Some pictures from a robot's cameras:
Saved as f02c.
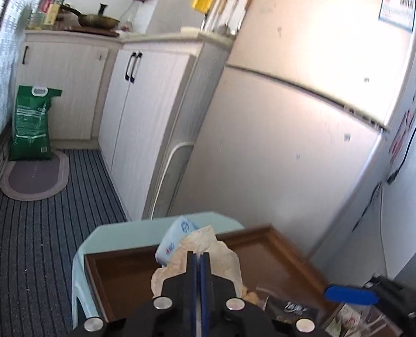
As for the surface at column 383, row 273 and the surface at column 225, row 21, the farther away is the surface at column 225, row 21.
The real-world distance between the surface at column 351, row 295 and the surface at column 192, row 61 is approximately 56.8 centimetres.
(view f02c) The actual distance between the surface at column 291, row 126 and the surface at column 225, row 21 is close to 119.7 centimetres.
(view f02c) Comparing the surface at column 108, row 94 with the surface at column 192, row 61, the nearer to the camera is the surface at column 192, row 61.
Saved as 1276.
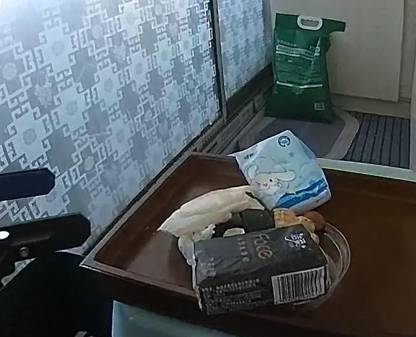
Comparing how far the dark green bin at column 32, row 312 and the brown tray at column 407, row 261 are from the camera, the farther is the dark green bin.
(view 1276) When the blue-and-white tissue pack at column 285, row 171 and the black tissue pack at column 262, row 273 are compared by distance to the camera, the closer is the black tissue pack.
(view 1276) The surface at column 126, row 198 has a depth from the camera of 89.9 centimetres.
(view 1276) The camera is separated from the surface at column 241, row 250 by 22.3 centimetres.
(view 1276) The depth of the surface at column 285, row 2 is 146.1 centimetres.
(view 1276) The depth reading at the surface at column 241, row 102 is 145.7 centimetres.
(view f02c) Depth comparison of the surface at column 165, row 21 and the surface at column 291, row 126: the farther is the surface at column 165, row 21.
